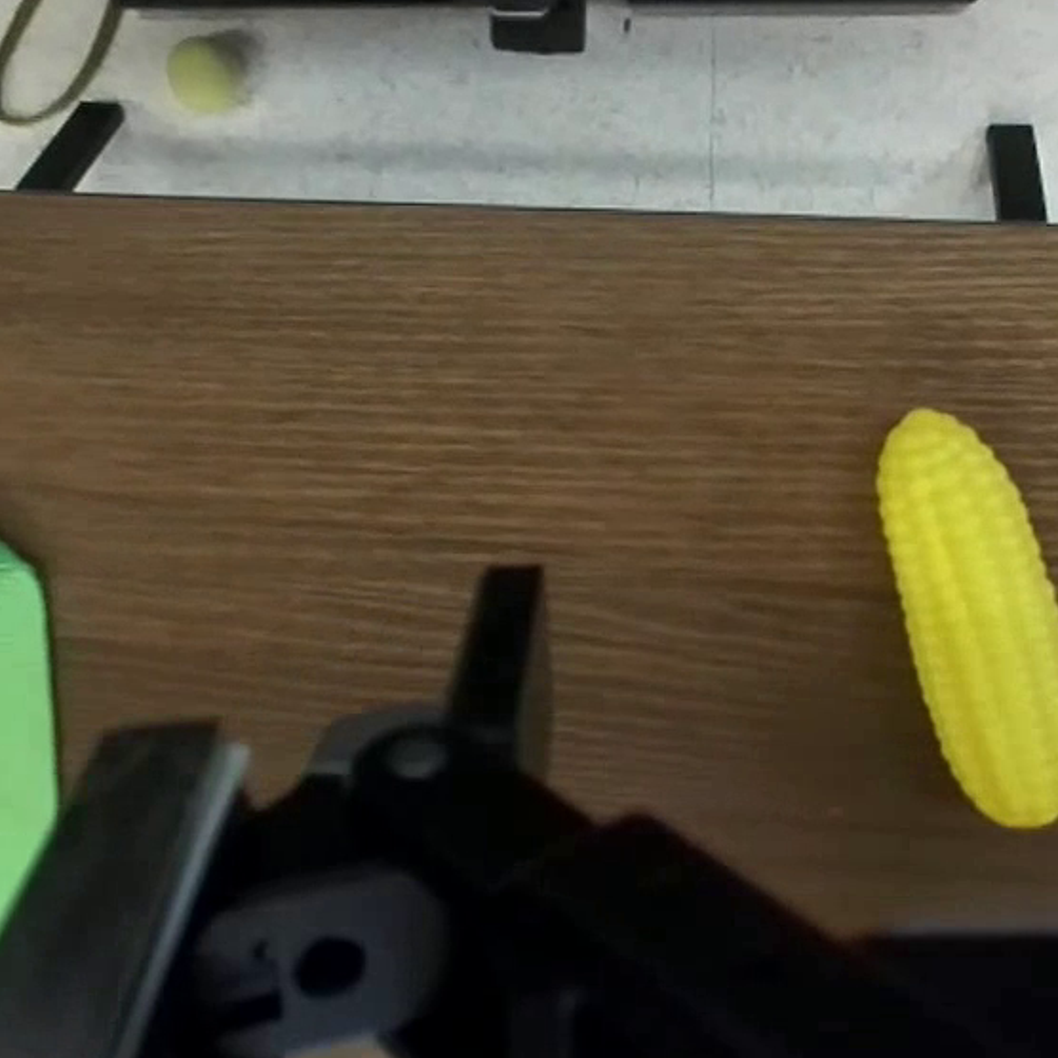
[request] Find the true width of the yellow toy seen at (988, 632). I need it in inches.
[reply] 1.3
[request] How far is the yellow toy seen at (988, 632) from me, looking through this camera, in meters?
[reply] 0.294
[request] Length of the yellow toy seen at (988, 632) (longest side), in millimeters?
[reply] 96
